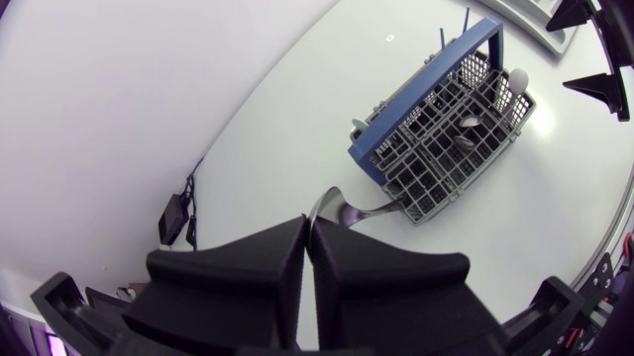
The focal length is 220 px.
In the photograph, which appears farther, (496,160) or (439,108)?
(496,160)

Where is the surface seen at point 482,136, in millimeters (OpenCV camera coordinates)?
(195, -27, 194)

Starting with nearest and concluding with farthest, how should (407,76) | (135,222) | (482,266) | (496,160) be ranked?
(482,266), (496,160), (407,76), (135,222)

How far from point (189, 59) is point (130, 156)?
1.342 feet

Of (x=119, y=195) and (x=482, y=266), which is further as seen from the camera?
(x=119, y=195)

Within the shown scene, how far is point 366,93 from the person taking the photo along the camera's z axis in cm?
43.6

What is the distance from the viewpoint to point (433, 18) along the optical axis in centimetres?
36.8

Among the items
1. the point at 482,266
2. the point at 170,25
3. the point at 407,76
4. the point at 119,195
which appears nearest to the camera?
the point at 482,266

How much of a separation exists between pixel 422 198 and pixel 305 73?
17.80 inches

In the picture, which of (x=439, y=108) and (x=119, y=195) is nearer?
(x=439, y=108)

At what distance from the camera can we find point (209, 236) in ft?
2.140

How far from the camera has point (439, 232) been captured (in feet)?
0.963

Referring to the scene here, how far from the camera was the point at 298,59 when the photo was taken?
1.944ft

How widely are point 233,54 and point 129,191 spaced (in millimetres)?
685

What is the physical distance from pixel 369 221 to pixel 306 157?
0.197 meters

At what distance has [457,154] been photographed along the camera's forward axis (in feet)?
0.685

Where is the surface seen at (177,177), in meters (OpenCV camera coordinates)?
(-0.521, 0.065, 0.794)

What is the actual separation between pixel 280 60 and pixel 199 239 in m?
0.661

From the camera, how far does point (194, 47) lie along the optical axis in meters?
0.499

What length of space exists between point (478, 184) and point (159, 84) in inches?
30.43

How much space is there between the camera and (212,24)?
47.6 centimetres

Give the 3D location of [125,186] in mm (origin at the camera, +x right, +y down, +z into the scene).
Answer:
(-726, 100, 674)

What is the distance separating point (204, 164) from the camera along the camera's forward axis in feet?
2.539
